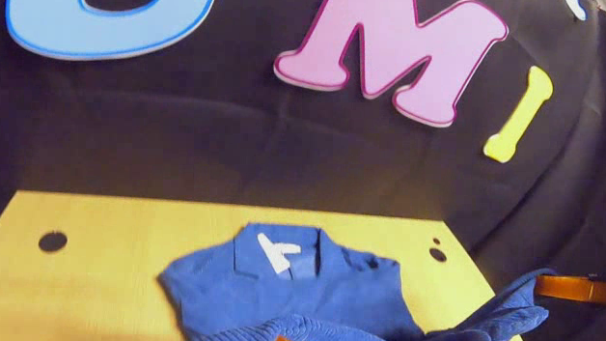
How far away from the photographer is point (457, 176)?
0.68 m

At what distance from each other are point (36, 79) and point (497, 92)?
0.81 metres

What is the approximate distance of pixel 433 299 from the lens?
563 millimetres

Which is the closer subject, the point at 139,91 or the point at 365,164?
the point at 139,91

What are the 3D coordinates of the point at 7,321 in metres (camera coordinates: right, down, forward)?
(-0.419, 0.222, 0.232)

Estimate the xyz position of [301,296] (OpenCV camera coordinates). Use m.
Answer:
(0.002, 0.231, 0.466)

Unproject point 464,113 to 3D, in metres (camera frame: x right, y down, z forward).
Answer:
(0.316, -0.138, 0.539)

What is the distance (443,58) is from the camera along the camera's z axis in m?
0.44

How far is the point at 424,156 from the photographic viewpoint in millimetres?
603

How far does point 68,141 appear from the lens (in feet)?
1.35

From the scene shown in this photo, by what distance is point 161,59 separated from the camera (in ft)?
1.21

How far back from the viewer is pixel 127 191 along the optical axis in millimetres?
532

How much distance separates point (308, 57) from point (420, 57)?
178 mm

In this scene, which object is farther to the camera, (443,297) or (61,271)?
(443,297)

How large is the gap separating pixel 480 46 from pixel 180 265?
0.67 metres

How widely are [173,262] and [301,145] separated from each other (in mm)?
307

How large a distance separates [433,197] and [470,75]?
1.198ft

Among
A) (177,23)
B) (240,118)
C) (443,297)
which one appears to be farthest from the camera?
(443,297)

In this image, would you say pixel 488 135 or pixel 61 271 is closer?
pixel 61 271

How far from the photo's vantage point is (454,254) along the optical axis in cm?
74.6

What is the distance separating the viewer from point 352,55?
41.8cm

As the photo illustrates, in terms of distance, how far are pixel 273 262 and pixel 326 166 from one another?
0.22m

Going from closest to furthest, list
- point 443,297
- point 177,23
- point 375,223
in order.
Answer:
point 177,23
point 443,297
point 375,223
